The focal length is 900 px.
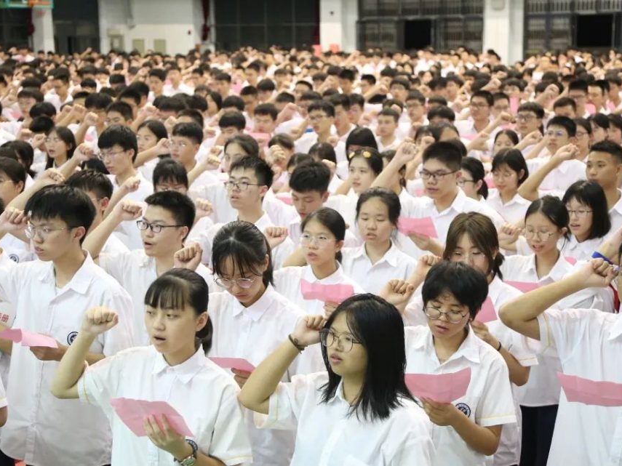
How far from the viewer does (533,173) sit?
5.73 metres

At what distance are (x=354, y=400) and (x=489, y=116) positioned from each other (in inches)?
271

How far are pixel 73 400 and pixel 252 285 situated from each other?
758mm

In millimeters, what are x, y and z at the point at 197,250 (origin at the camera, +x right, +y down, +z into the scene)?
(-424, 65, 3357)

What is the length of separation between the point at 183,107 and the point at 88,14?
751 inches

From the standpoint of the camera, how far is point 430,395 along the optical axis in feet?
8.39

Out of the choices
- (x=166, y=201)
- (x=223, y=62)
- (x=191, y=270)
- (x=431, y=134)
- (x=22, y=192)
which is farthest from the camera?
(x=223, y=62)

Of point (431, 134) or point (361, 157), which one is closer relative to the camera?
point (361, 157)

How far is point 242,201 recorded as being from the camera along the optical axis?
15.0 feet

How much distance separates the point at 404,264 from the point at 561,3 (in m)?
20.2

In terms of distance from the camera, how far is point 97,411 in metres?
3.24

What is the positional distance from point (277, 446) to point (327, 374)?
0.87m

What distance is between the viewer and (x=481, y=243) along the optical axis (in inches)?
136

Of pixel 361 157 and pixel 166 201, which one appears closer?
pixel 166 201

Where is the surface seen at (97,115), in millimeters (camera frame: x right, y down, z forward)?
(-1825, -1003, 7689)

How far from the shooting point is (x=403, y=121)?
30.3 feet

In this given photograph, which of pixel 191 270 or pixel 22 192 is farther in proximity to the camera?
pixel 22 192

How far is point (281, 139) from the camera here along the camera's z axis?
259 inches

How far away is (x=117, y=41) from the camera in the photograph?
25.9m

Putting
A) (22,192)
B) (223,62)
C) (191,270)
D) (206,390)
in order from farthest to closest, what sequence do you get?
(223,62), (22,192), (191,270), (206,390)

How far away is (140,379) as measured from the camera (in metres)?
2.67

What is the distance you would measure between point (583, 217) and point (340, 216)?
3.98ft

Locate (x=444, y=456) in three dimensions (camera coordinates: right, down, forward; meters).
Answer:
(0.42, 0.70, 2.83)
